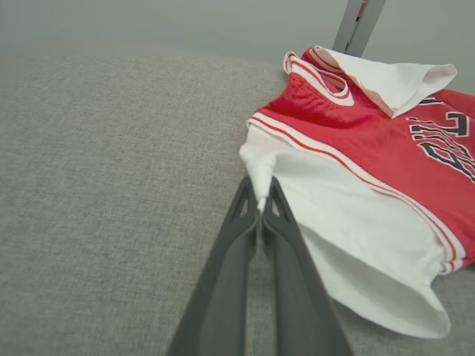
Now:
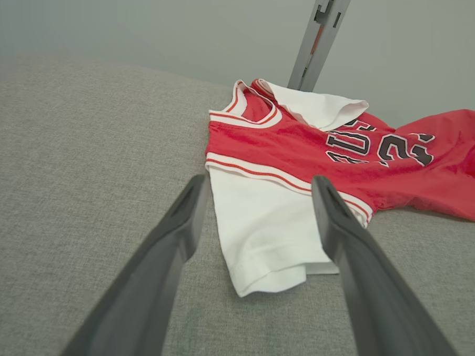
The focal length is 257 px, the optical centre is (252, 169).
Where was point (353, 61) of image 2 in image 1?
[411, 22]
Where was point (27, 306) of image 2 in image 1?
out of view
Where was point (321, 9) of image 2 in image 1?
out of view
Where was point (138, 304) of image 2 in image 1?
on the gripper
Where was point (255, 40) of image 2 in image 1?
[292, 4]
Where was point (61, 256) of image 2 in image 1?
[68, 354]
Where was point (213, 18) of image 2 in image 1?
out of view
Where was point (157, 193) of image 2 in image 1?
[197, 234]
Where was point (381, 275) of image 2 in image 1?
on the gripper
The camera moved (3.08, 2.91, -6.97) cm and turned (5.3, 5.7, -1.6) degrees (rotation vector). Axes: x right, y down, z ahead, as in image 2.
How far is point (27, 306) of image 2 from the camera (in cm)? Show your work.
Same point in image 1: out of view, so can't triangulate
Depth by eye ≈ 13.4 cm
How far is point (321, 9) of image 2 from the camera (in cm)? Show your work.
Same point in image 1: out of view, so can't triangulate
Depth by eye ≈ 61.1 cm
